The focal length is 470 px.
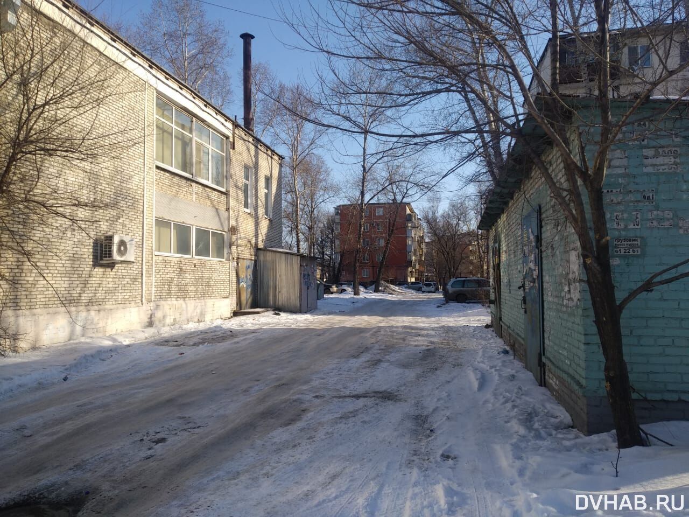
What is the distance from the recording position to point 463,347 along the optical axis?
11.8 metres

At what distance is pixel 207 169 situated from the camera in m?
18.5

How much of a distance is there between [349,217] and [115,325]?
34984 millimetres

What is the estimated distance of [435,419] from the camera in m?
5.75

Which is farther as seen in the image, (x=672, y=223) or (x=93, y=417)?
(x=93, y=417)

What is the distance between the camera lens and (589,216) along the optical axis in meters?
5.03

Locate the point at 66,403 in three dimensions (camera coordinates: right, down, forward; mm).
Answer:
(-3850, 2001, 6570)

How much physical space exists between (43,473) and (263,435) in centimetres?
203

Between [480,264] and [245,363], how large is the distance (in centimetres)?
3882

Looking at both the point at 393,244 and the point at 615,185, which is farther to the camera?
the point at 393,244

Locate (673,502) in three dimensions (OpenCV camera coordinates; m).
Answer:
(2.16, 1.60, 3.12)

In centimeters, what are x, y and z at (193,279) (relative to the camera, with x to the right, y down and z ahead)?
(-538, 74, 1691)

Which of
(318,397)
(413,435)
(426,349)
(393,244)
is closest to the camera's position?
(413,435)

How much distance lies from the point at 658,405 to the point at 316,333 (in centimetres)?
1023

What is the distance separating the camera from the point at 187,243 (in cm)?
1691

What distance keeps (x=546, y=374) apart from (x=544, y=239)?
1.96 metres

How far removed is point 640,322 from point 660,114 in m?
2.11

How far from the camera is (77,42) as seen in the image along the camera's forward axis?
11.2 meters

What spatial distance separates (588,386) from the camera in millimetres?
4902

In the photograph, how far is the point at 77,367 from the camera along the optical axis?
352 inches

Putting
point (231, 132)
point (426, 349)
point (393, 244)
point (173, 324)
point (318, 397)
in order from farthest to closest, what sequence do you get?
point (393, 244) → point (231, 132) → point (173, 324) → point (426, 349) → point (318, 397)

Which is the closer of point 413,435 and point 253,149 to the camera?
point 413,435

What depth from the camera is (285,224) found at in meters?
46.5
